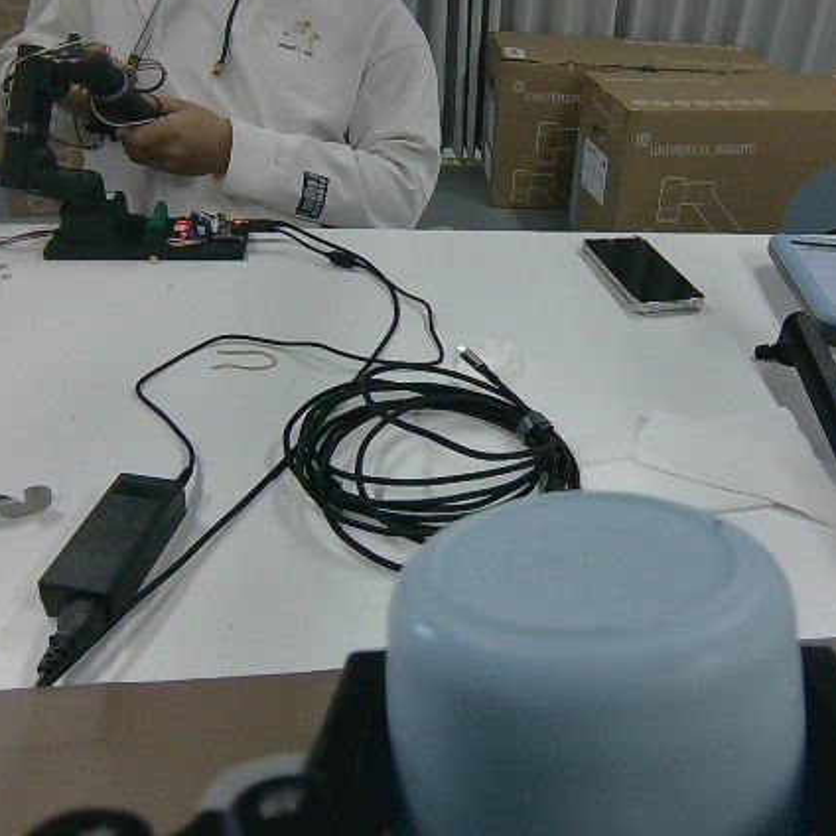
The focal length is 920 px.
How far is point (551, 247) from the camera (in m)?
1.055
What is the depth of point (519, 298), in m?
0.946
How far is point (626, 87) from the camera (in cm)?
259.6
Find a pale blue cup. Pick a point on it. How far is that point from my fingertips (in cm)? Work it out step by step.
Where the fingertips would meet: at (588, 693), depth: about 16.0 cm
Pale blue cup: at (592, 663), depth: about 10.6 cm
Forward = object depth - fingertip depth = 10.6 - 16.0 = -5.4 cm
Right of the fingertips: about -0.3 cm
Down from the fingertips: about -2.3 cm
Straight-line distance = sqrt(forward^2 + right^2 + down^2) = sqrt((-5.4)^2 + (-0.3)^2 + (-2.3)^2) = 5.9 cm
